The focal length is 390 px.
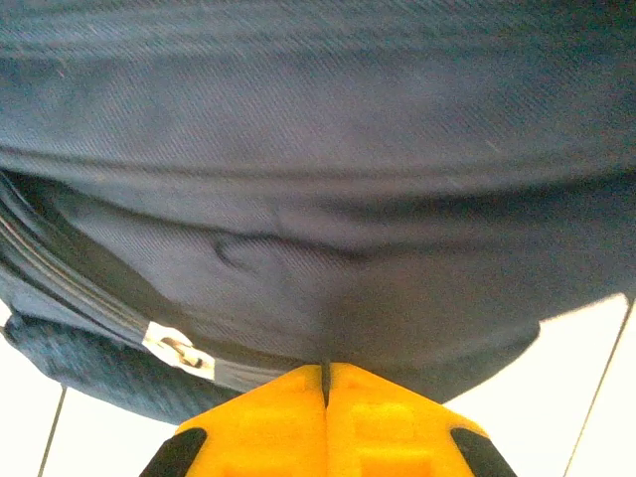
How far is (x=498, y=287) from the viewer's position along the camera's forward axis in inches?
4.16

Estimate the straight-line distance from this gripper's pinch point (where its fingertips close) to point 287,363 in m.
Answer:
0.02

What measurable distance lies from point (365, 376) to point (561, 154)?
65 millimetres

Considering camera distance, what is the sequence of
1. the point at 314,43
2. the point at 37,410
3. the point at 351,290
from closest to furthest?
the point at 314,43, the point at 351,290, the point at 37,410

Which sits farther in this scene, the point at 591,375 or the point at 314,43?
the point at 591,375

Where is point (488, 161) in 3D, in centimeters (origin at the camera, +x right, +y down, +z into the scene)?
(3.6, -1.7, 8.3)

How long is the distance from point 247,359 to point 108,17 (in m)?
0.09

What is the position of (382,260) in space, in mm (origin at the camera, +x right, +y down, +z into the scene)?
(16, 5, 100)

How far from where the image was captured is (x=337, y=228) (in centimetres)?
9.6

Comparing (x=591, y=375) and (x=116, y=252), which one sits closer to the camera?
(x=116, y=252)

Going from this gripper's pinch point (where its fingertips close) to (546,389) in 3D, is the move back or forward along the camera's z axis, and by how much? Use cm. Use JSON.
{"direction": "forward", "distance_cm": 5.0}

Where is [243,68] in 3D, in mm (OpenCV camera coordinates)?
(-16, -37, 83)

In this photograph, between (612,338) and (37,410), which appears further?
(37,410)

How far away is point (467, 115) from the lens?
82 mm

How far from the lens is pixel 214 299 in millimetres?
106

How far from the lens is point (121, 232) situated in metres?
0.10

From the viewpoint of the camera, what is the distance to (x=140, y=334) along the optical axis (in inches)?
4.38

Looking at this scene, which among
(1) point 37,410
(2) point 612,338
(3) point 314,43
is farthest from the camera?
(1) point 37,410

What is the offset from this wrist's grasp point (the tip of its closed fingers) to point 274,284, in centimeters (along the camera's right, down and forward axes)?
(-1.3, -2.3, 0.9)

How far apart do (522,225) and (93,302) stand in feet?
0.38

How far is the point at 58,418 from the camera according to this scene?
0.556 feet

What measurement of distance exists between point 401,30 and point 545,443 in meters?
0.15

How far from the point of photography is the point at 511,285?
0.11m

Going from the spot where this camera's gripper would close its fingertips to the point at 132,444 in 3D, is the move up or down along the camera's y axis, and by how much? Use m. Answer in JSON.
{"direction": "down", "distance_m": 0.051}

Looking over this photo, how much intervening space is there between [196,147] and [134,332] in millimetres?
59

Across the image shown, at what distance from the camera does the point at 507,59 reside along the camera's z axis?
0.264 feet

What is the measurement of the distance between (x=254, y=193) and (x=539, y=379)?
0.13 m
